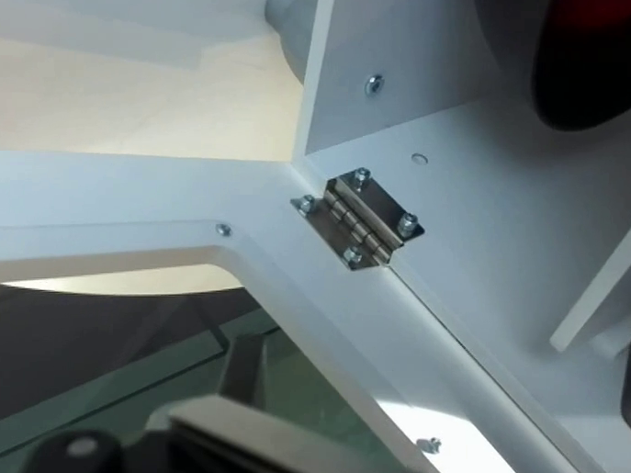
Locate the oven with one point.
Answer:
(493, 233)

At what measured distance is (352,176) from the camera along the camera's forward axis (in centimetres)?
29.0

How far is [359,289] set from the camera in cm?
25.9

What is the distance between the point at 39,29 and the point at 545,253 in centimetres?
22.4

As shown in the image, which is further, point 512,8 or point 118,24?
point 118,24

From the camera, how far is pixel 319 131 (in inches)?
11.53

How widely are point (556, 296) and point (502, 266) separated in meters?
0.023

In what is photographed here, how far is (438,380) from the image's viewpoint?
0.234 metres

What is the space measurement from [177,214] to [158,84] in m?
0.099

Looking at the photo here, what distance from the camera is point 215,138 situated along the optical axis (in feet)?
1.205

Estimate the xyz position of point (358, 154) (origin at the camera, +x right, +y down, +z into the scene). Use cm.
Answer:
(1.9, -3.7, 30.4)

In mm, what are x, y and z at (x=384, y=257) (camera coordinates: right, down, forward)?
(28, 9, 272)

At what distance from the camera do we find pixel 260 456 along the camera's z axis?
0.098m

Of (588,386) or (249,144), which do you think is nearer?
(588,386)

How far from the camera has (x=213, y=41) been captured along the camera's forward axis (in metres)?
0.323

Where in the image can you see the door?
(34, 197)

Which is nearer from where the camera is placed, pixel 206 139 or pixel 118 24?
pixel 118 24

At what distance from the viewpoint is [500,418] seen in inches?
9.03

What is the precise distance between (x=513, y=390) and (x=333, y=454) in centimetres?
15.8
